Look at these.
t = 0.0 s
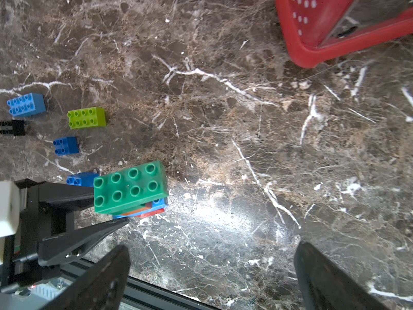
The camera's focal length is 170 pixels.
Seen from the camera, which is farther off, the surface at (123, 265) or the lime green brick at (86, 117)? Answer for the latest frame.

The lime green brick at (86, 117).

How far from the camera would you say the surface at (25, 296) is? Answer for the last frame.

439 mm.

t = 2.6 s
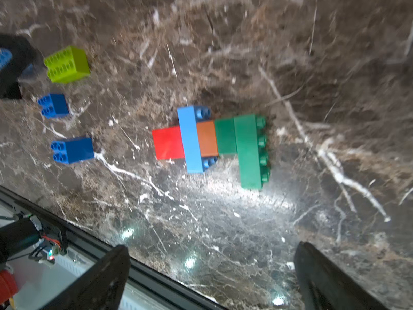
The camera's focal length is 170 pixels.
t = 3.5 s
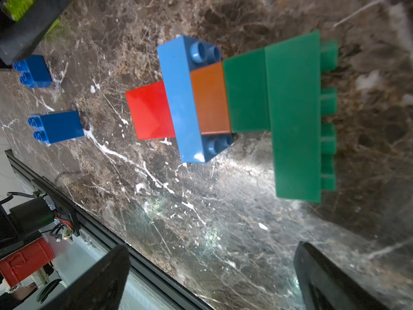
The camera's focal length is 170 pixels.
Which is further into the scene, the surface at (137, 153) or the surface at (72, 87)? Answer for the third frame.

The surface at (72, 87).

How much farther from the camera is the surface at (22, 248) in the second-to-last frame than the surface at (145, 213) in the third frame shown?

169 mm.

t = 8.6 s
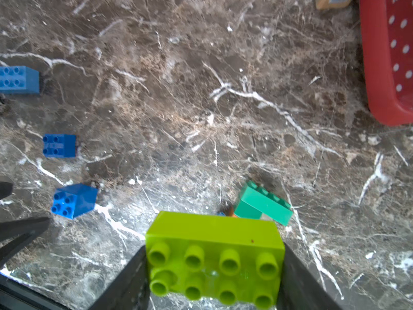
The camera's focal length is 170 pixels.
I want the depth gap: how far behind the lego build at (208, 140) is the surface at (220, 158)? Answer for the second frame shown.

33 mm.

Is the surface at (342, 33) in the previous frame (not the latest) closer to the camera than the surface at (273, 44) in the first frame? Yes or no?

Yes.

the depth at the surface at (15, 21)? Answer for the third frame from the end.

313 mm.

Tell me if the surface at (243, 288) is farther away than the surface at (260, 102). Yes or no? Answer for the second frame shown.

Yes.

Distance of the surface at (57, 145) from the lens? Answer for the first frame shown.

355 mm.

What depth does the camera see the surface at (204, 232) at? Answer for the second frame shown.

238 mm.

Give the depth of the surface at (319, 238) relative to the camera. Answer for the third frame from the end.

176 mm.

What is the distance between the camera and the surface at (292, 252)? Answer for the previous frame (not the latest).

127 mm.

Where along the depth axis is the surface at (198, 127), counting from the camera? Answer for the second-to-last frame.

97 mm.

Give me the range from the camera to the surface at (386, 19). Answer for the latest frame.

185 mm.

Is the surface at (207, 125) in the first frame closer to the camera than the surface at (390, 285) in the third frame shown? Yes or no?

No.

